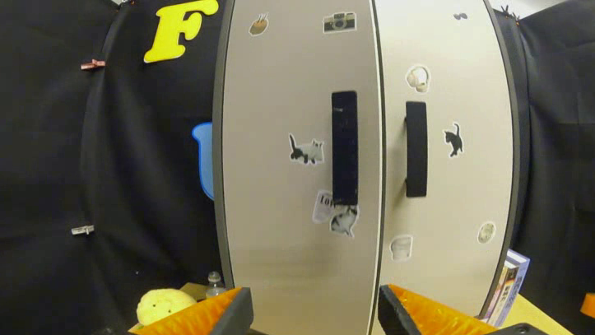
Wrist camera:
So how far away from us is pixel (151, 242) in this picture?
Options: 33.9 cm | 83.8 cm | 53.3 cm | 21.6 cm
83.8 cm
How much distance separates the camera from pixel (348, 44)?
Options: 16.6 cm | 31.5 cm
31.5 cm
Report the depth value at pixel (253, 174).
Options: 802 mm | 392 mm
392 mm
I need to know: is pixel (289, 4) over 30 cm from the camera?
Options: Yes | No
Yes
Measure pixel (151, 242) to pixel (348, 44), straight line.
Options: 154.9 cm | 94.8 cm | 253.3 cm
94.8 cm
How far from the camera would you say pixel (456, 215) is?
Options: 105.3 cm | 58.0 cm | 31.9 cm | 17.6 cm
31.9 cm
